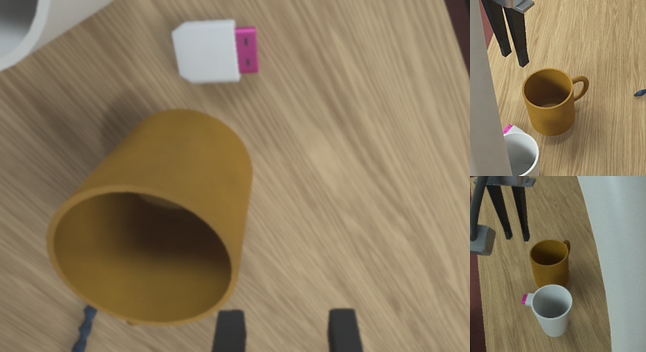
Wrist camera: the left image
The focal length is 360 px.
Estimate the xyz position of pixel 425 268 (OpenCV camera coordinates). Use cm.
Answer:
(15.0, 7.2, 25.9)

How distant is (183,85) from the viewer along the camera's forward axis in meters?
0.214

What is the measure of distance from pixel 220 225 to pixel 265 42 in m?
0.106

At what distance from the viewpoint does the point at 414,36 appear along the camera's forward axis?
18.4cm

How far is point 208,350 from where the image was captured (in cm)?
33.8

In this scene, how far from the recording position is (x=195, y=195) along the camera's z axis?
15.1cm

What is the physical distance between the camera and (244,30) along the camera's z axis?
18.7cm

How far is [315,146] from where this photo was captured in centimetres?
22.2

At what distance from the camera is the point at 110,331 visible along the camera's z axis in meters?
0.337

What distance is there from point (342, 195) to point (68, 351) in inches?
12.11

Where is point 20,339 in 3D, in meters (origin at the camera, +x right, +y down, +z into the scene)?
(-0.200, 0.156, 0.356)

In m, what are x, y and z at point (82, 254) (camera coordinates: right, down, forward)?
(-0.075, 0.040, 0.188)

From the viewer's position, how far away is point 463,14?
96.3cm

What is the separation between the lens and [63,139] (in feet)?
0.793
